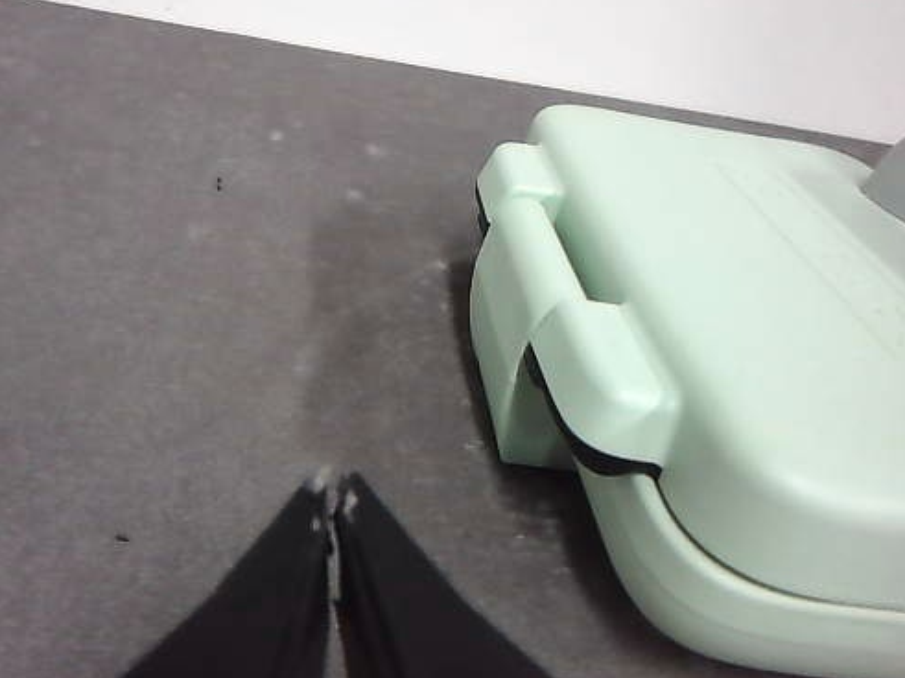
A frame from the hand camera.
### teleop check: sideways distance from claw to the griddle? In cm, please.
right: 9.5 centimeters

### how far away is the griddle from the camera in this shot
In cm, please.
approximately 21.5 centimeters

